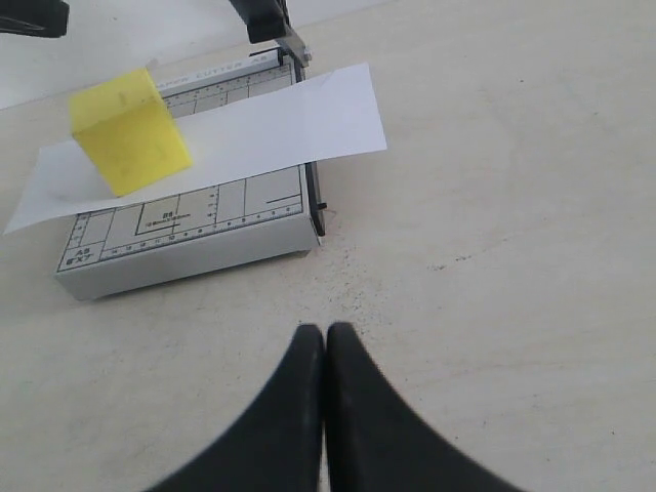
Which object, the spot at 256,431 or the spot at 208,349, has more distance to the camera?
I'd go with the spot at 208,349.
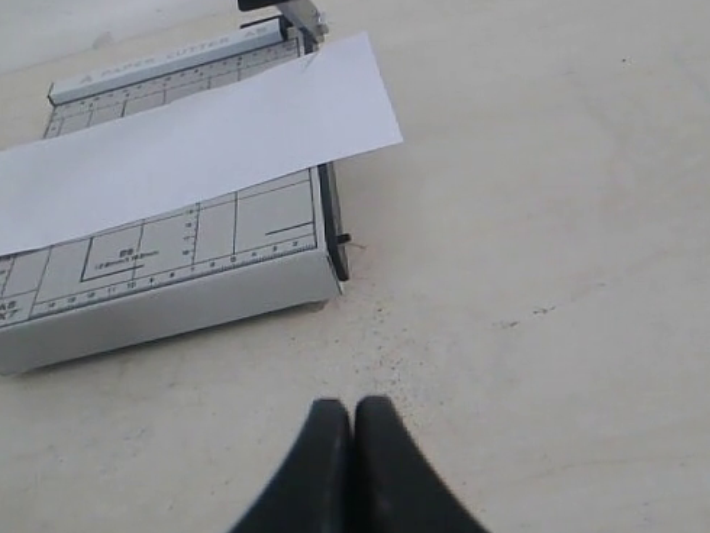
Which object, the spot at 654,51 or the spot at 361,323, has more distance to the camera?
I'd go with the spot at 654,51.
